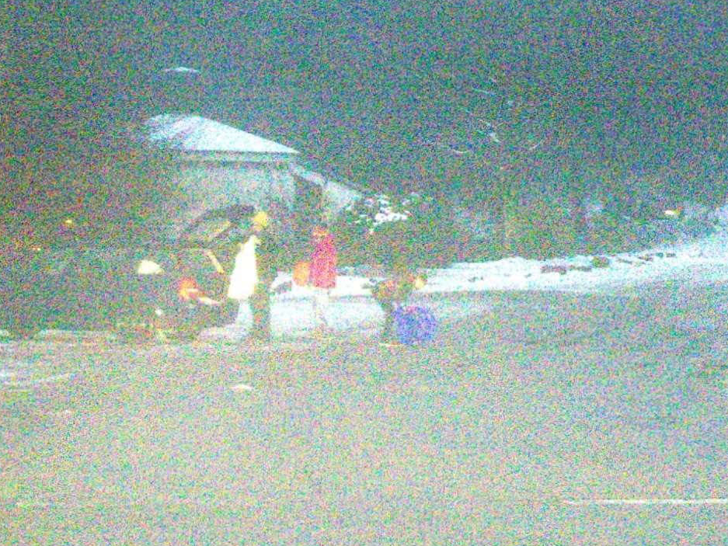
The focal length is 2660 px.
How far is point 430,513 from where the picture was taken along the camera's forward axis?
47.7 ft

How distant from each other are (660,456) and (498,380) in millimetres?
10052

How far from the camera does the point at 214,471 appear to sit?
16.6m

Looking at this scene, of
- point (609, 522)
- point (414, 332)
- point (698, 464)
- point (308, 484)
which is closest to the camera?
point (609, 522)

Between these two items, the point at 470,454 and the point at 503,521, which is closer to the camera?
the point at 503,521

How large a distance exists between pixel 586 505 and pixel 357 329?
2206cm

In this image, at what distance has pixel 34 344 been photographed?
1406 inches

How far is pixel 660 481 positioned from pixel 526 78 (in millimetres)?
51726

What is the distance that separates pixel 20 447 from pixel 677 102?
5005 centimetres

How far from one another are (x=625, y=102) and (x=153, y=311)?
32.1 meters

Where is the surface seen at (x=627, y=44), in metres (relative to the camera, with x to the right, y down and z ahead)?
(6.44, -5.56, 65.31)

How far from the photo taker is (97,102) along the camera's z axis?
141ft

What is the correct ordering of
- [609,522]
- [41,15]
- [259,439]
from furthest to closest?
[41,15] > [259,439] > [609,522]

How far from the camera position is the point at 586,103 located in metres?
68.8

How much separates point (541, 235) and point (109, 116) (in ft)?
90.2

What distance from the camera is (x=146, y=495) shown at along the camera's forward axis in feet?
49.8

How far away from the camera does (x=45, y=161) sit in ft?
139

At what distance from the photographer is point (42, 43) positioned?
4130 cm

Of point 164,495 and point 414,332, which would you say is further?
point 414,332

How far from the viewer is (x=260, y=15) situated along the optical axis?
134 feet

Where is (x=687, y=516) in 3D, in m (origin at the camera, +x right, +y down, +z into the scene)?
(1.74, 1.30, 14.40)

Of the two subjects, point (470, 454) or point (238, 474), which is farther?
point (470, 454)

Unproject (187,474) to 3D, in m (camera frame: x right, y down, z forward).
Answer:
(-1.09, 1.24, 16.51)
